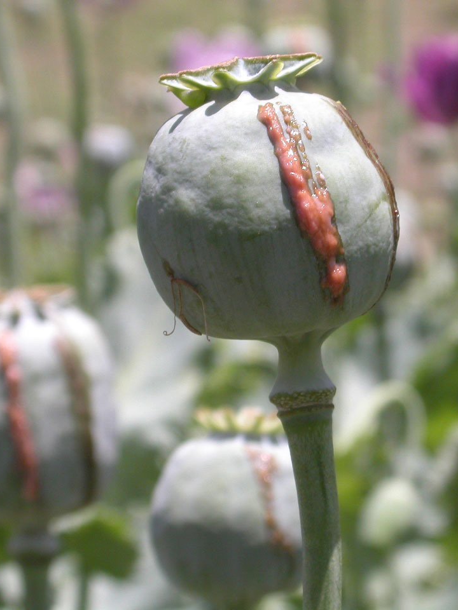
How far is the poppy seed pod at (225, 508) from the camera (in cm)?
54.0
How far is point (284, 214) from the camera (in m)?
0.415
